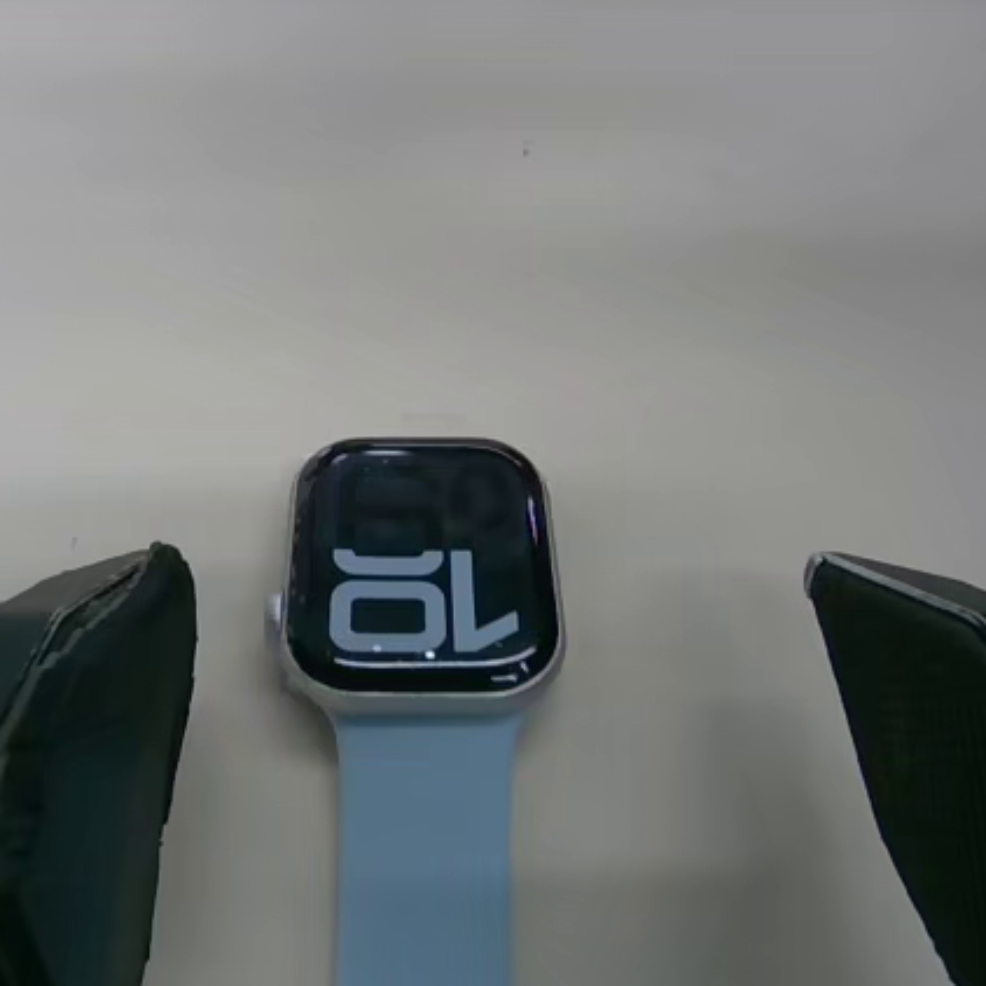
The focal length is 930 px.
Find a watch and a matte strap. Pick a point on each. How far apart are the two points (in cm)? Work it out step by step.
Watch: pixel (421, 625), depth ~ 11.7 cm
Matte strap: pixel (426, 786), depth ~ 11.4 cm
Offset across the image ~ 2.0 cm
Depth offset = 11.7 - 11.4 = 0.3 cm
Distance = sqrt(offset across the image**2 + depth offset**2) = sqrt(2.0**2 + 0.3**2) = 2.0 cm
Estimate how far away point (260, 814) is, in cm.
11.4
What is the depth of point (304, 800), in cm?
11.5
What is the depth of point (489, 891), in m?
0.11
